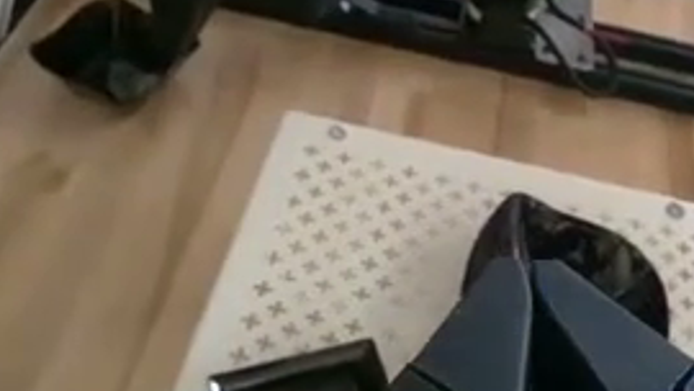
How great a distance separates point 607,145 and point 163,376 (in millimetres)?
373

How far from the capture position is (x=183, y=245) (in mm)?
550

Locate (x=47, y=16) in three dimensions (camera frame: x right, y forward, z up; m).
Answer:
(-0.227, 0.676, 0.138)

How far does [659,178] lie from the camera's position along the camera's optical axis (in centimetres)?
62.8

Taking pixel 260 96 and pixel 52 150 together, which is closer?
pixel 52 150

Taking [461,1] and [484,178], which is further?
[461,1]

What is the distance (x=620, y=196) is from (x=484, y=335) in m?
0.344

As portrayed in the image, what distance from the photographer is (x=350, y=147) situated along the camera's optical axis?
406 mm

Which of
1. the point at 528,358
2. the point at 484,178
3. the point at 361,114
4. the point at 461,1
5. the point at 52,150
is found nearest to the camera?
the point at 528,358

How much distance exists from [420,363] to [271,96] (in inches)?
22.75

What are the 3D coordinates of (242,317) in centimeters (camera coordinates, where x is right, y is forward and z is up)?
(-4.0, 34.3, -4.8)

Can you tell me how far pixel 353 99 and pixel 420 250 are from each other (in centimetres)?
29.7

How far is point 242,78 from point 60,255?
0.638 feet

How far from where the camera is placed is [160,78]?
2.081ft

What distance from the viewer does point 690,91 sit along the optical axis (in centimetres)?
67.2

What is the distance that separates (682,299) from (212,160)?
13.57 inches

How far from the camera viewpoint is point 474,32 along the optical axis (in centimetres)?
68.1

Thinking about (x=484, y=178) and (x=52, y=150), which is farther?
(x=52, y=150)

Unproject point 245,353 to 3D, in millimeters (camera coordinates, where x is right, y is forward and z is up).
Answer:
(-38, 333, -60)

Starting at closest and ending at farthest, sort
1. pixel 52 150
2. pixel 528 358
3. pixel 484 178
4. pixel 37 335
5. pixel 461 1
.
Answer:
pixel 528 358
pixel 484 178
pixel 37 335
pixel 52 150
pixel 461 1

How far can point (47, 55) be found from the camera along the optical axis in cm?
62.2

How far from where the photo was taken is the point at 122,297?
52.3cm

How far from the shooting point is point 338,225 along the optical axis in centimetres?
37.7
